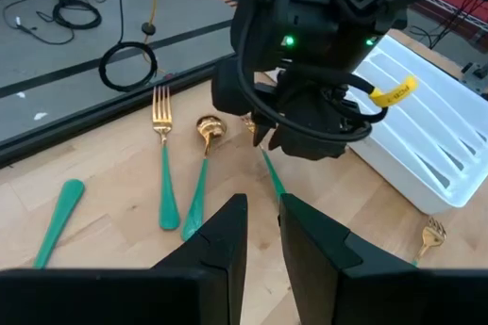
If the robot visits the teal handle at (72, 192) first and then the gold spoon at (210, 123), which way does it travel between them, right or left? right
To avoid crossing, the arm entering from the image's right edge should take which object, the gold fork at (434, 232) or the gold spoon at (210, 123)? the gold fork
If the teal handle at (72, 192) were nudged slightly to the right from the camera's view, would the teal handle at (72, 192) and the gold fork at (434, 232) end up further apart or closer together? closer together
